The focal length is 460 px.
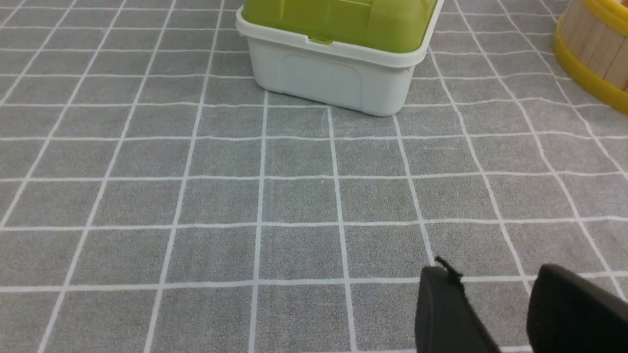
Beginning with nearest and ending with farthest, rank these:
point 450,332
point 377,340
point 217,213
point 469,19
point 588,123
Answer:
point 450,332 → point 377,340 → point 217,213 → point 588,123 → point 469,19

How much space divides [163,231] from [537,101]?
13.45 inches

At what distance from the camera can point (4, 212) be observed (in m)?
0.294

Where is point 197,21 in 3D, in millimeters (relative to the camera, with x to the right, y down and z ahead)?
(-124, -165, 498)

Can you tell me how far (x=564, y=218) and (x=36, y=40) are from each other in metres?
0.489

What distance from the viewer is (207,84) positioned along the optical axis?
1.355ft

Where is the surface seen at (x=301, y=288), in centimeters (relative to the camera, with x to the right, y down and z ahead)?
(-0.7, 6.5, 26.5)

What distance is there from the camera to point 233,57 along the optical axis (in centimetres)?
45.1

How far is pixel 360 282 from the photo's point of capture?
27.1 centimetres

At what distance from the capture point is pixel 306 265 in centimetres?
27.7

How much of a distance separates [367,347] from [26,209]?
229 millimetres

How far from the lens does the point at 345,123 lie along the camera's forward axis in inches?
15.13

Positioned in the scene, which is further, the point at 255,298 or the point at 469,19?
the point at 469,19

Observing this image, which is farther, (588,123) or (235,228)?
(588,123)

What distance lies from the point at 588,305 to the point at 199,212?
0.245 metres

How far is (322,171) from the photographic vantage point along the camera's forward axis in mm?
339

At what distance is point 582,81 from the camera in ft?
1.446

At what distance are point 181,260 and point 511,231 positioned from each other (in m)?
0.213

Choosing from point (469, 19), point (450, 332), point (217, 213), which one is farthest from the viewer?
point (469, 19)

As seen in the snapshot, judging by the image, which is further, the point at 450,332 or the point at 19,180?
the point at 19,180

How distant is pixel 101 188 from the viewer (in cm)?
31.4

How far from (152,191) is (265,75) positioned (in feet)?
0.467

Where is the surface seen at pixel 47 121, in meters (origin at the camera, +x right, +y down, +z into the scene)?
(-0.208, -0.043, 0.363)
